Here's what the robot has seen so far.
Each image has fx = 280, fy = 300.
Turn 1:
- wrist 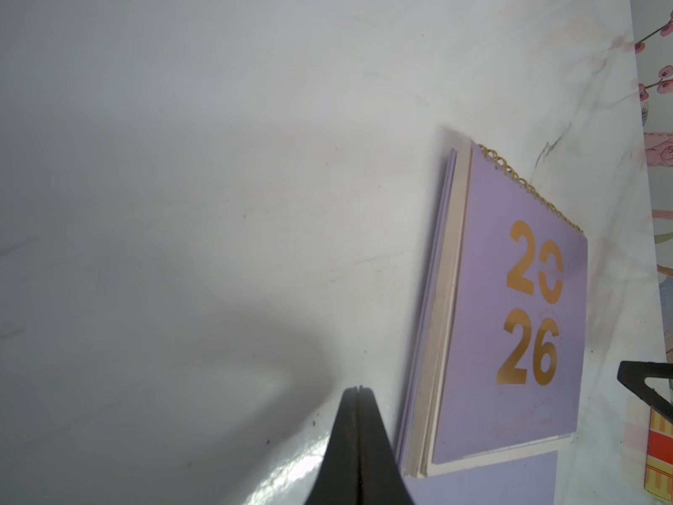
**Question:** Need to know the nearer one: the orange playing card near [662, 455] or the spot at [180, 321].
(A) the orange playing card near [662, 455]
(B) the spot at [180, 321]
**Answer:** (B) the spot at [180, 321]

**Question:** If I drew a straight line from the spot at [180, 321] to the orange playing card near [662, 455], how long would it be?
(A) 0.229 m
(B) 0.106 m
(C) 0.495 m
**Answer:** (C) 0.495 m

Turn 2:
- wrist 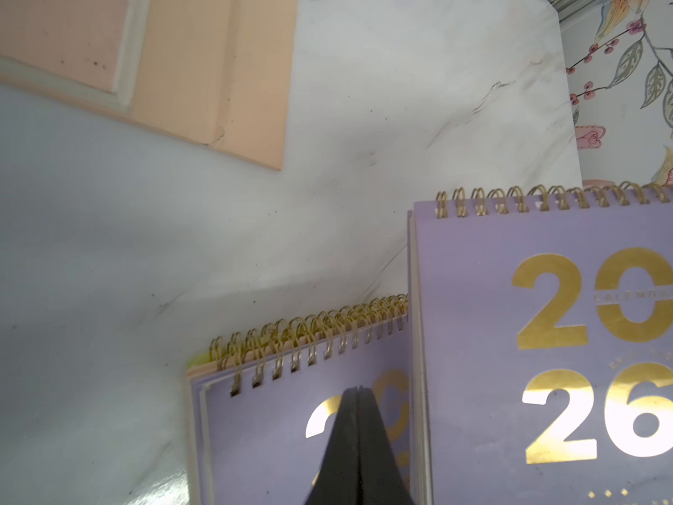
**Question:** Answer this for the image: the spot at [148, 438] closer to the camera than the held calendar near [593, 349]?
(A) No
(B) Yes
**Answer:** (A) No

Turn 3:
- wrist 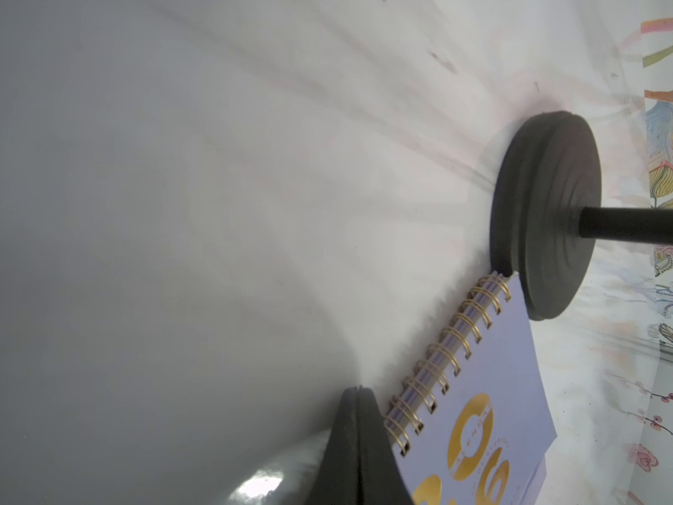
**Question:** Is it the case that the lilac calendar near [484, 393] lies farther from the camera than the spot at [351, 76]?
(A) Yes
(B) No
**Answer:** (A) Yes

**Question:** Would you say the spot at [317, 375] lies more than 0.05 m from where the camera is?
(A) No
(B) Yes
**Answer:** (B) Yes

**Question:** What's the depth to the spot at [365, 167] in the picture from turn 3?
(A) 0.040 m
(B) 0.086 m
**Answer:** (B) 0.086 m

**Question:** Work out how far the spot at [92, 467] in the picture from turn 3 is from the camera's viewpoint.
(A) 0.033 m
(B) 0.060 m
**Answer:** (B) 0.060 m

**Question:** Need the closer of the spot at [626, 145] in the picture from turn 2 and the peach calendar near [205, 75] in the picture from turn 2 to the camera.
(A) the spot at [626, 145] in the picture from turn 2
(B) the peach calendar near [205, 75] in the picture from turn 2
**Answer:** (B) the peach calendar near [205, 75] in the picture from turn 2

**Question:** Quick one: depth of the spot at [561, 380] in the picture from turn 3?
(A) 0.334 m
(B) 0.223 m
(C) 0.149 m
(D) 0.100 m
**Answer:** (B) 0.223 m

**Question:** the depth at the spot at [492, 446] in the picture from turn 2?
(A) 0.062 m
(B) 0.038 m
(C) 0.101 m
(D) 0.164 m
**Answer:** (C) 0.101 m

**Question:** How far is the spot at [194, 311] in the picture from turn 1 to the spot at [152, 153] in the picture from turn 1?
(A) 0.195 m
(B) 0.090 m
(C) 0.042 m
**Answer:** (C) 0.042 m

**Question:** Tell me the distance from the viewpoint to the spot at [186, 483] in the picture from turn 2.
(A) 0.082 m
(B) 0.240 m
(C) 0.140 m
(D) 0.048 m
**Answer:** (C) 0.140 m

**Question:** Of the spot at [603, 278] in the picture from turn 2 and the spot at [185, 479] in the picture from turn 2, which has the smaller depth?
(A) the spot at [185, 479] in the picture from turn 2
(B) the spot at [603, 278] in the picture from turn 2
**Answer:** (B) the spot at [603, 278] in the picture from turn 2

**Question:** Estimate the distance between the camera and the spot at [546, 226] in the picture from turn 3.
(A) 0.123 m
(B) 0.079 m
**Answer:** (A) 0.123 m

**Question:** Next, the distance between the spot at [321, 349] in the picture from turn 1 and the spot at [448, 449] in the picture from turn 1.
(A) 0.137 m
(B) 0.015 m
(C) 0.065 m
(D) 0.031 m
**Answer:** (C) 0.065 m

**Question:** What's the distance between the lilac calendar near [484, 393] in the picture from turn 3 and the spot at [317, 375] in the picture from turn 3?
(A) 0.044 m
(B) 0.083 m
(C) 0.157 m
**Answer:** (B) 0.083 m

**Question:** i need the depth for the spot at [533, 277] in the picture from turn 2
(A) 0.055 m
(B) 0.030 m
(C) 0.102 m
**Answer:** (C) 0.102 m

